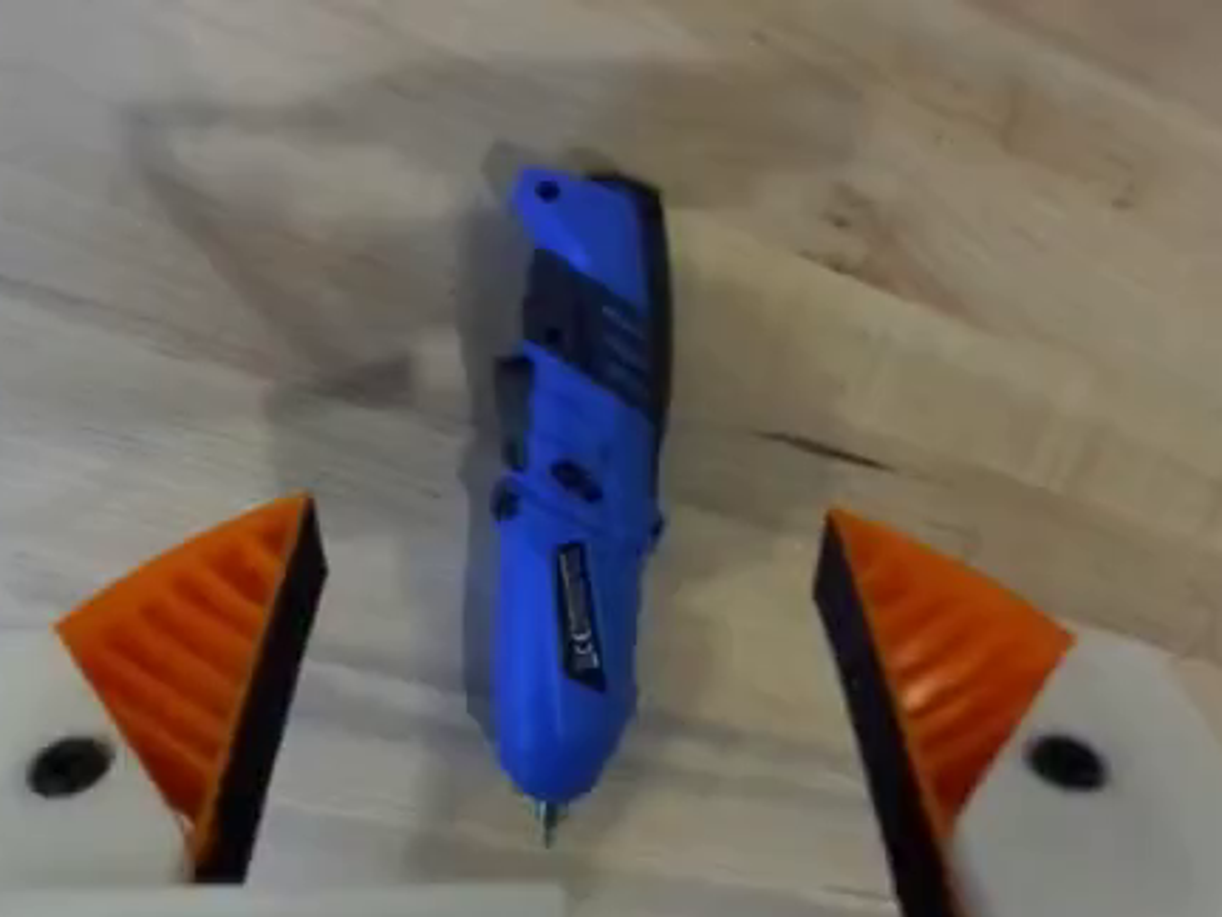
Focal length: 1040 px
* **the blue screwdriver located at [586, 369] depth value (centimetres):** 30.1
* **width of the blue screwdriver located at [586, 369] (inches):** 2.0
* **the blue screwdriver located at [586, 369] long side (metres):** 0.194
